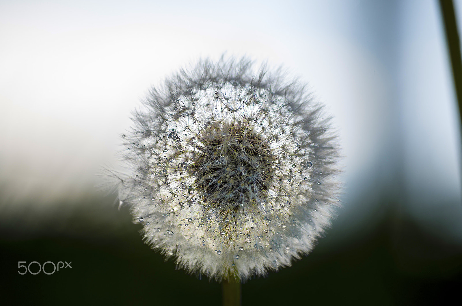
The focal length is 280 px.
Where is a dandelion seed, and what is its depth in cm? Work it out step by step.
Location: (231, 169)
Endpoints: (164, 84), (297, 258)
Size in the image = √((297 − 164)² + (258 − 84)²) = 219 px
Physical size ≈ 4.4 cm
Depth = focal length × physical size ÷ size in the image = 280 × 4.4 ÷ 219 = 5.6 cm
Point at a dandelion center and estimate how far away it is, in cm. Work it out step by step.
Location: (233, 167)
Endpoints: (232, 208), (233, 123)
Size in the image = √((233 − 232)² + (208 − 123)²) = 85 px
Physical size ≈ 1.7 cm
Depth = focal length × physical size ÷ size in the image = 280 × 1.7 ÷ 85 = 5.6 cm
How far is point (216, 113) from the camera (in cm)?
5.6
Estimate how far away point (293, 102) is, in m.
0.06
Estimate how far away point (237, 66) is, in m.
0.06
